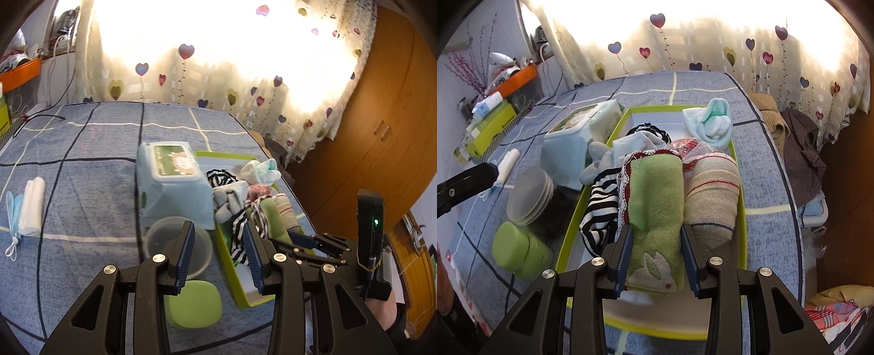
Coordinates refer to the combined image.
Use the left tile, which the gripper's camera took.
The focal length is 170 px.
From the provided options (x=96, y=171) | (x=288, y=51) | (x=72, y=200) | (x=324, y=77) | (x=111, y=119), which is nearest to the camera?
(x=72, y=200)

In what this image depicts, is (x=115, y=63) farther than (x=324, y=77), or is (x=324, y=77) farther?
(x=324, y=77)

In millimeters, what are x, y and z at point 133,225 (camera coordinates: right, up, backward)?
(-117, -59, -209)

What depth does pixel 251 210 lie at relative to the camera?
22.9 centimetres

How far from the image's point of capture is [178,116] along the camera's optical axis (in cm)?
47.6

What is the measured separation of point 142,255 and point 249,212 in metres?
0.154

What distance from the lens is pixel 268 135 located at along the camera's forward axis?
0.937 meters

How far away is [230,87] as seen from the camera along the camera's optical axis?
0.628 m

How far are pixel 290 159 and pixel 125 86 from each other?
101.0 centimetres

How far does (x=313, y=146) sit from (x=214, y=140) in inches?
30.11

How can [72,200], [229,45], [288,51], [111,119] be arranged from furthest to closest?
[288,51]
[229,45]
[111,119]
[72,200]

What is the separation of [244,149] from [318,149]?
0.729 metres

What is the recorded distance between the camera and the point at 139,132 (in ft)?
1.188

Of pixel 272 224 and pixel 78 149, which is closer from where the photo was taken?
pixel 272 224

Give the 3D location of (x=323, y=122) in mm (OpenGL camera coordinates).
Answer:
(599, 340, -766)

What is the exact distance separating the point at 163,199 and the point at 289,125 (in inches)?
35.26

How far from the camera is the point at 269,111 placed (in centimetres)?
81.1

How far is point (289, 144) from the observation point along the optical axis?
936 millimetres

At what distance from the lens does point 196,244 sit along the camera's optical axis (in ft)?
0.547

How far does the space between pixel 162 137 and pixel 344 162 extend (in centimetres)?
94.7

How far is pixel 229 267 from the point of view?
0.193 m

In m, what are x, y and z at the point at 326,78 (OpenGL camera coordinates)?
(0.580, 0.556, -0.616)
